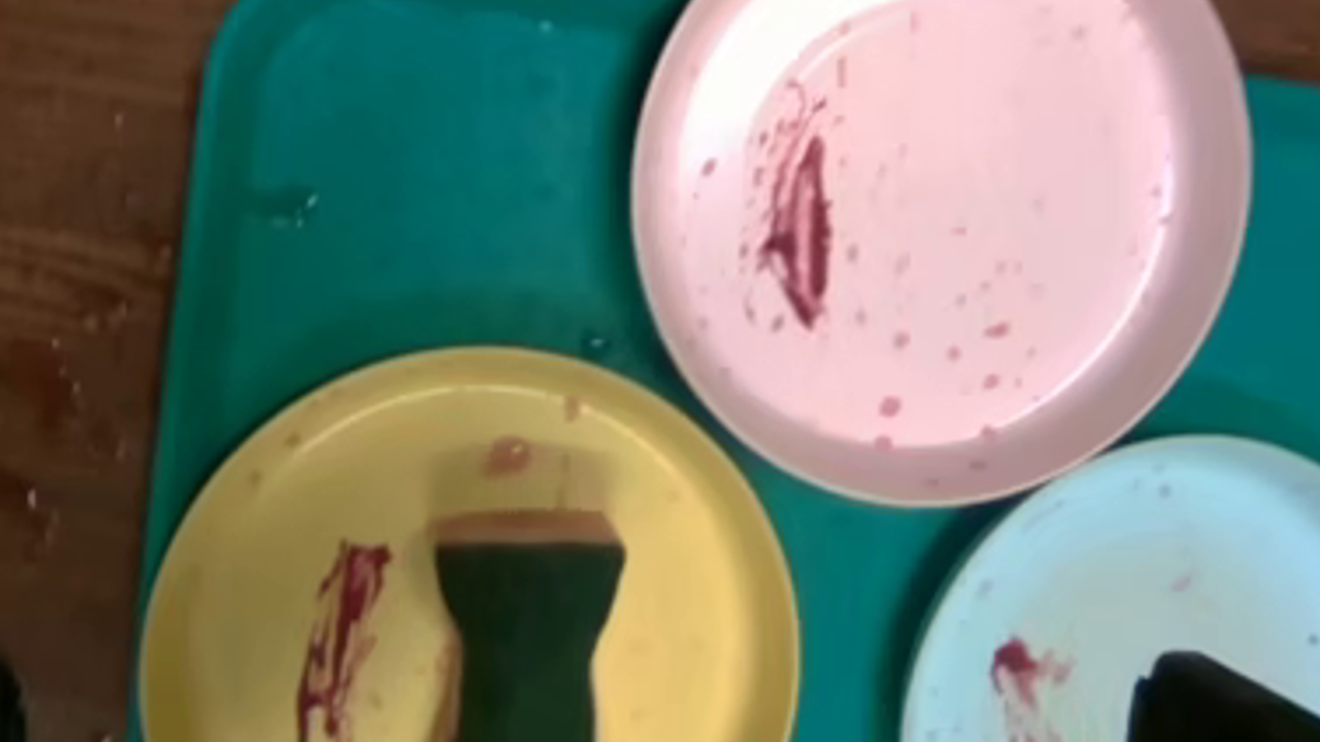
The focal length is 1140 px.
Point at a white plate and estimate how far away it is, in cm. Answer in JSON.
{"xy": [1199, 544], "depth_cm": 36.9}
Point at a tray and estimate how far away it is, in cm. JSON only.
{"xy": [407, 208], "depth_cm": 33.1}
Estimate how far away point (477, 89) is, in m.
0.333
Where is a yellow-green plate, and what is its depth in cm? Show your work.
Position in the image: (390, 453)
Edges: (145, 638), (796, 638)
Size in pixels = 796 - 145 = 651 px
Real size ~ 18.5 cm
Depth = focal length * real size / size in pixels = 1140 * 18.5 / 651 = 32.4 cm
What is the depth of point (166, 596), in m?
0.311
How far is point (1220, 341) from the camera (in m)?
0.369
